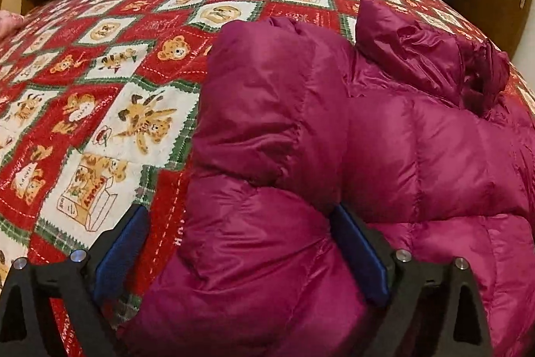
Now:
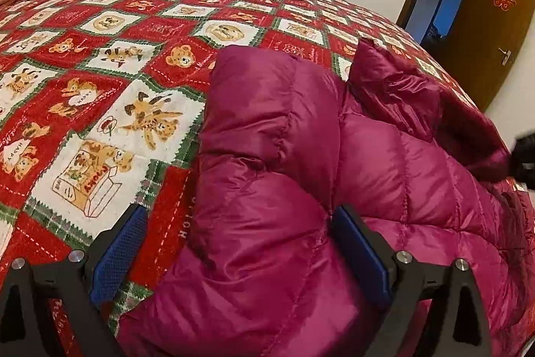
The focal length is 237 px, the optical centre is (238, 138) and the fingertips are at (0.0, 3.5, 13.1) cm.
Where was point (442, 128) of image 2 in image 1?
[469, 81]
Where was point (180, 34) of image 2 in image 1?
[175, 26]
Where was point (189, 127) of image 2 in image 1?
[183, 123]
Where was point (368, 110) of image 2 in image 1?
[384, 68]
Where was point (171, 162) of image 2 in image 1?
[164, 165]
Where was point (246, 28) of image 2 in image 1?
[243, 5]
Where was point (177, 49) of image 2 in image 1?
[169, 42]
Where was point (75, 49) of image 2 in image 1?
[75, 65]
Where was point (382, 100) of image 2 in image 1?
[400, 55]
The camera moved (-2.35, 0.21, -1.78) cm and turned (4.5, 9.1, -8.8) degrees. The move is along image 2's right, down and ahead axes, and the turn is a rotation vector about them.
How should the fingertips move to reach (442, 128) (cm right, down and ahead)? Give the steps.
In image 1: (469, 81)
Lens distortion: too large to triangulate
Estimated depth ~ 16.2 cm
Right of the camera ~ 19.3 cm
Down from the camera ~ -1.0 cm
From the fingertips = (right, down, depth) - fingertips = (19.3, -1.0, 16.2) - (0.0, 3.5, 13.1) = (19.3, -4.5, 3.1) cm
Would the fingertips close on that exact spot? no
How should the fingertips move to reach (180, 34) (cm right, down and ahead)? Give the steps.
In image 1: (175, 26)
Lens distortion: large, but it has little effect on this depth
With the camera's turn undone = (175, 26) rotated by (-4.5, -9.1, 8.8) degrees = (153, 32)
Disparity in x = 153 - 180 = -27 px
Pixels from centre = 153 - 238 = -85 px
Depth = (focal length * move right - pixels from centre * move ahead) / disparity = (237 * (-2.35) - (-85) * (-1.78)) / (-27) = (-556.95 - 151.3) / (-27) = -708.25 / (-27) = 26.2 cm
Right of the camera ~ -7.0 cm
Down from the camera ~ -12.6 cm
From the fingertips = (right, down, depth) - fingertips = (-7.0, -12.6, 26.2) - (0.0, 3.5, 13.1) = (-7.0, -16.1, 13.1) cm
Would the fingertips close on that exact spot? no
